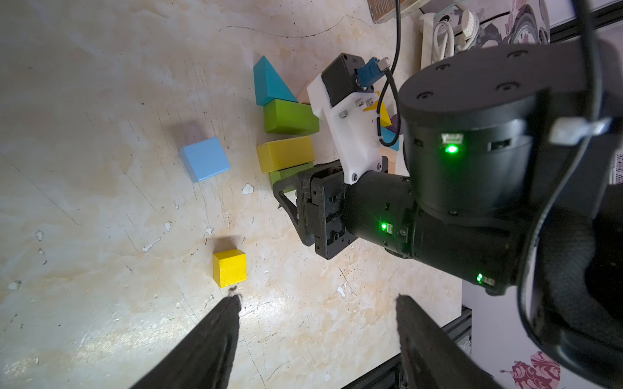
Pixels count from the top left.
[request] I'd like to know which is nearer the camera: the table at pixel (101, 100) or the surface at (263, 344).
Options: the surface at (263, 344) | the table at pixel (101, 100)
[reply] the table at pixel (101, 100)
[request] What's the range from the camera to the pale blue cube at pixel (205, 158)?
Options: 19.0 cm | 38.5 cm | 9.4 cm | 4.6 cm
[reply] 19.0 cm
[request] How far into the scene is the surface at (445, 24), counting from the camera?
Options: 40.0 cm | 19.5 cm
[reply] 40.0 cm
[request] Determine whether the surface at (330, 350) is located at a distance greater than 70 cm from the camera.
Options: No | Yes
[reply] No
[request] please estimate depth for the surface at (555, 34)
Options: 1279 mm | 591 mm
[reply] 591 mm
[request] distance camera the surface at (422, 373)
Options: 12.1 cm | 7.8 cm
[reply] 7.8 cm
